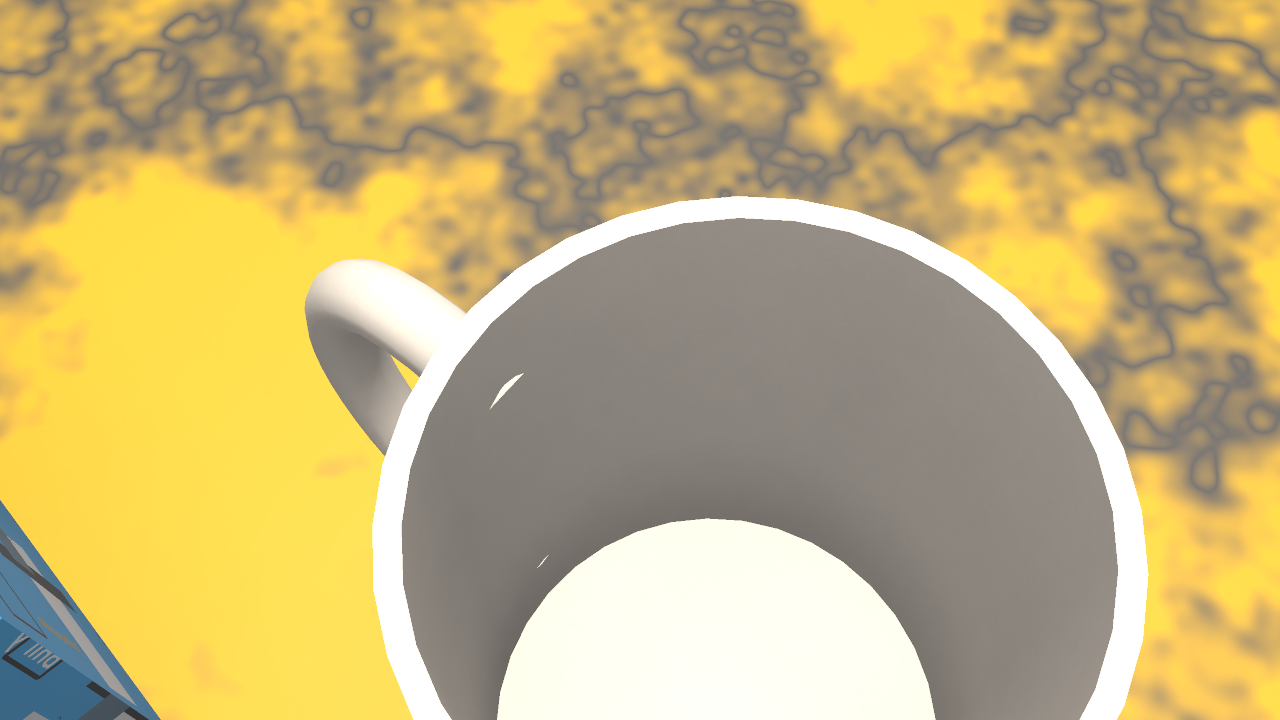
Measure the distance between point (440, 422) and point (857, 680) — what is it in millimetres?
111

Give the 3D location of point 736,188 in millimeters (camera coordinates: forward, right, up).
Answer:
(284, 20, 35)

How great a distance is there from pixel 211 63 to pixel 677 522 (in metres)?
0.147

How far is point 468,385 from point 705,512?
0.096 m

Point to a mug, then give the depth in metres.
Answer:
(738, 480), 0.230 metres

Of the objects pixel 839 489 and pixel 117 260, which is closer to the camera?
pixel 839 489

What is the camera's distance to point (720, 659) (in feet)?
0.773

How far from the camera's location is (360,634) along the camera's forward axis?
0.242m

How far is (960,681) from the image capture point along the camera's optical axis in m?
0.212

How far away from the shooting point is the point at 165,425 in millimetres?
261

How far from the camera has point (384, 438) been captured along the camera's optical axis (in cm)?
21.7

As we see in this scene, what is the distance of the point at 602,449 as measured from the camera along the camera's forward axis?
20.7 centimetres

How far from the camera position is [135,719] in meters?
0.219

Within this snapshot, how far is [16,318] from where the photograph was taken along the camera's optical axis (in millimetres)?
271

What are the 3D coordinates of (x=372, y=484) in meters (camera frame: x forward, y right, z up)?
(0.255, -0.049, -0.023)

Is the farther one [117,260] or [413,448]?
[117,260]

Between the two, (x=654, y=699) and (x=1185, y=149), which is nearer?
(x=654, y=699)

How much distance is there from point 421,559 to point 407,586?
1.2 centimetres
